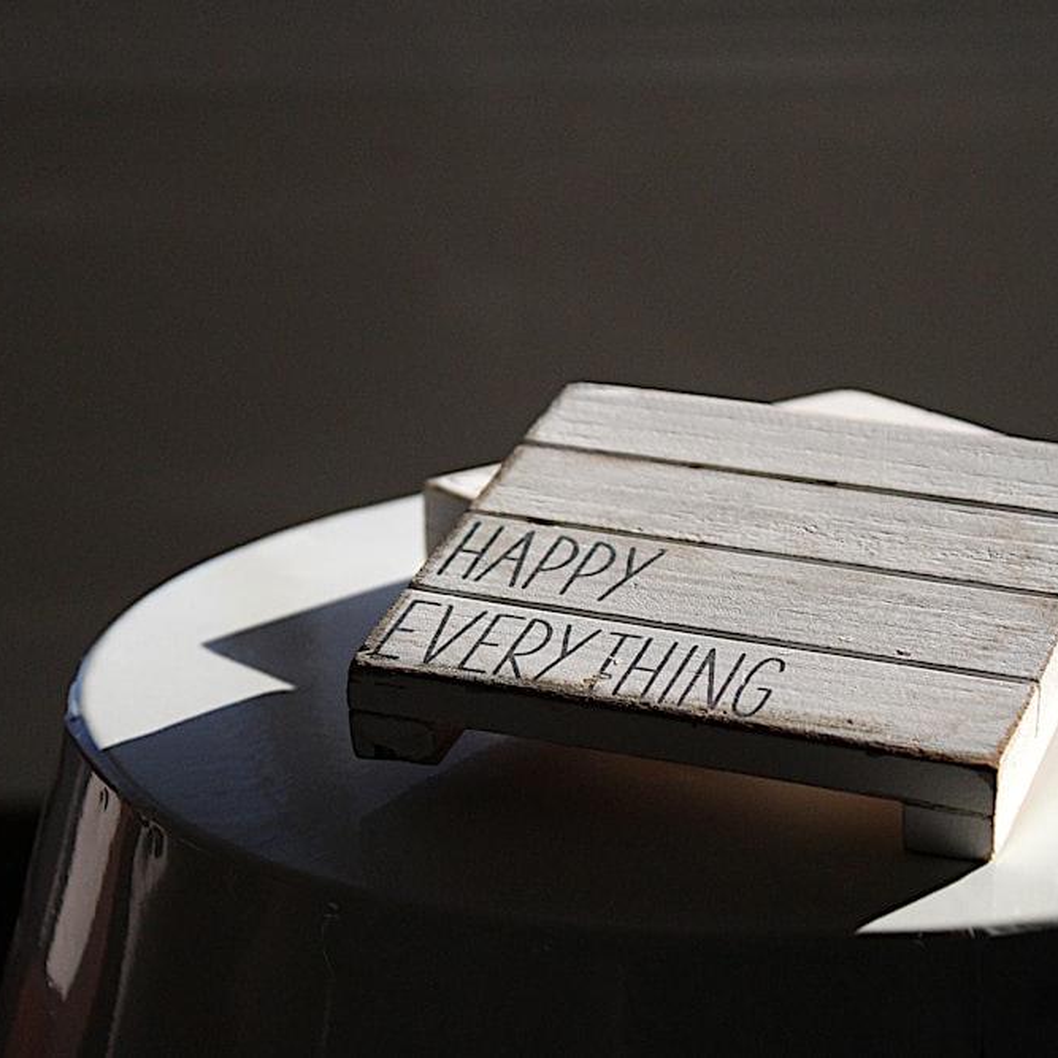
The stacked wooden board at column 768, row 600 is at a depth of 440mm.
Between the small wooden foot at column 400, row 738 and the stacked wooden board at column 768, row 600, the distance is 57mm.
